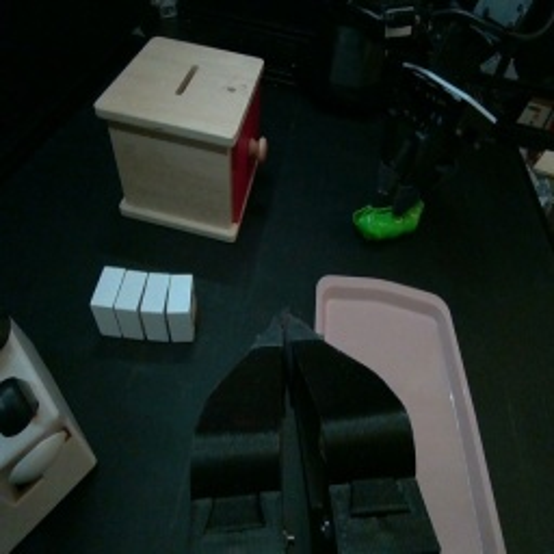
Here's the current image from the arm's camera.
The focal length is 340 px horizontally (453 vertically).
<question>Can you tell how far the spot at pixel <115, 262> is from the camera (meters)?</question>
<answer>Looks like 0.38 meters.</answer>
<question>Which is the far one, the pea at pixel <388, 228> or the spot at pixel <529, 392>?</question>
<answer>The pea at pixel <388, 228> lies farther out.</answer>
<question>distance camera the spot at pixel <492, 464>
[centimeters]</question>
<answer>It's 30 centimeters away.</answer>
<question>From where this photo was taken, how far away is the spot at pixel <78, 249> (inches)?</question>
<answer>The camera is 15 inches from the spot at pixel <78, 249>.</answer>
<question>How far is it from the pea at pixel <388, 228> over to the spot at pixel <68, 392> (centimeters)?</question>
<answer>Straight line: 36 centimeters.</answer>
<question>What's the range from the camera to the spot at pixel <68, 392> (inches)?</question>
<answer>The spot at pixel <68, 392> sits about 12 inches away.</answer>
